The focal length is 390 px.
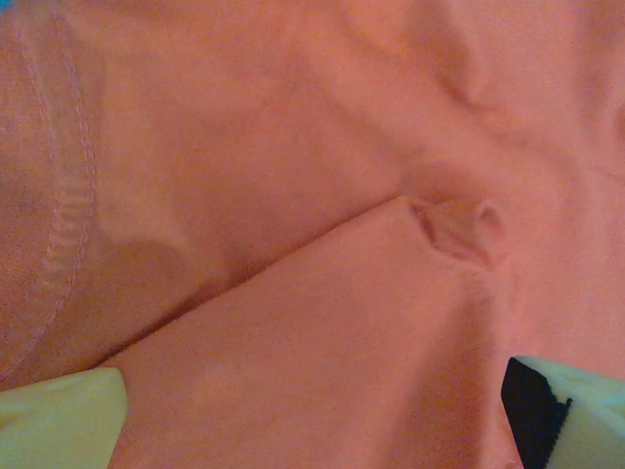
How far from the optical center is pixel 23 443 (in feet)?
0.208

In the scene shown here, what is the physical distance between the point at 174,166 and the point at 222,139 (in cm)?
1.6

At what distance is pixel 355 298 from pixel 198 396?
6.0cm

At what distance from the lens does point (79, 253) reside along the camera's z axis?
106mm

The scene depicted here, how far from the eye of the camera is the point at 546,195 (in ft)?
0.521

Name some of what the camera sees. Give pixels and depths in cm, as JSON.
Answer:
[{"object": "small pucker", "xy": [459, 230], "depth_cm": 14.6}, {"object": "stitched hem", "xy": [68, 195], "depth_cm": 10.4}]

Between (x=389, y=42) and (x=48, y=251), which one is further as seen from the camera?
(x=389, y=42)

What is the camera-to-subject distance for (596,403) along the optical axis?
0.067 meters

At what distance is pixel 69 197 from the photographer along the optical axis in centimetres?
10.4

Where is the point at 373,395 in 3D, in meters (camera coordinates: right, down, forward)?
(0.024, 0.058, 0.139)

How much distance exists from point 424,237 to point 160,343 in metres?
0.096

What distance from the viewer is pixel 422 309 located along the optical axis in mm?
143

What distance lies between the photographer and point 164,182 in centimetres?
11.2

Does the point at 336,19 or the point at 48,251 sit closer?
the point at 48,251

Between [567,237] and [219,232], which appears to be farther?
[567,237]

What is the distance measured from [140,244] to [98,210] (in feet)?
0.048

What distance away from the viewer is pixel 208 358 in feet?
0.389

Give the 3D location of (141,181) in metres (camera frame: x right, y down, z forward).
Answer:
(-0.048, -0.016, 0.110)
